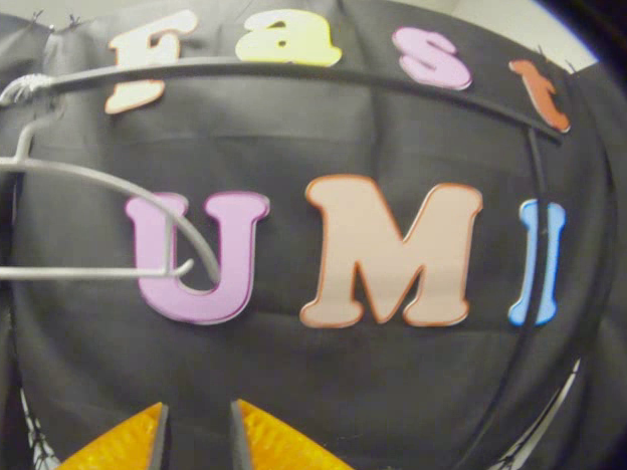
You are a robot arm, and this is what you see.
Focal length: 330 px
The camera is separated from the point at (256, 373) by 60.7 cm.
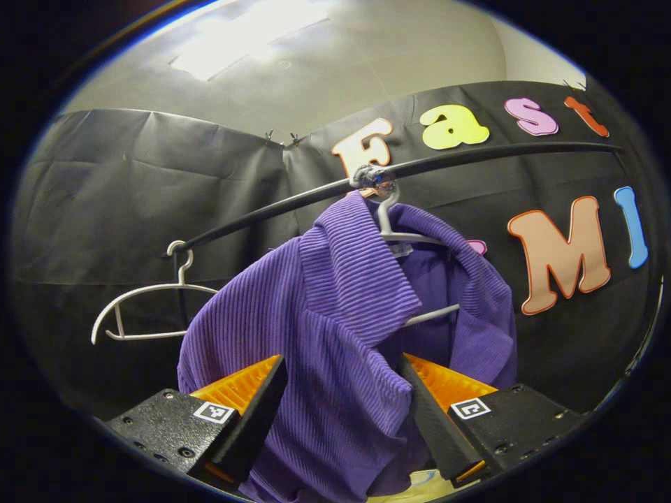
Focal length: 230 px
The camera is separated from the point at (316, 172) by 87.7 cm.
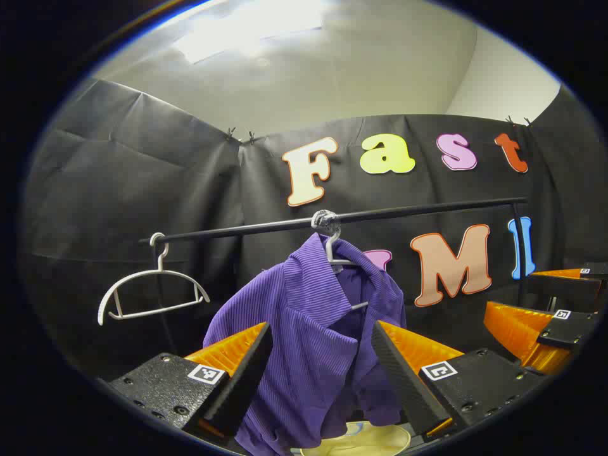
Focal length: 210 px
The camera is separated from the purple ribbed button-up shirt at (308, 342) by 22.4 cm.
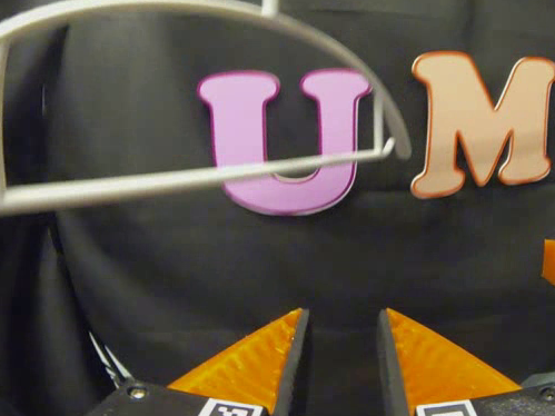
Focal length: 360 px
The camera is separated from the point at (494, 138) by 55.6 cm.
